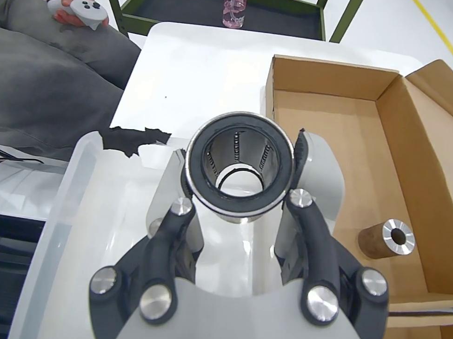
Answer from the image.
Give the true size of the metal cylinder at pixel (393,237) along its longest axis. The estimate for the length of the metal cylinder at pixel (393,237) is 6.1 centimetres.
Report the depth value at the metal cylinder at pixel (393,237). Measured from the camera, the metal cylinder at pixel (393,237) is 24.8 centimetres away.
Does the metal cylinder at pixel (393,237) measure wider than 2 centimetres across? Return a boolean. true
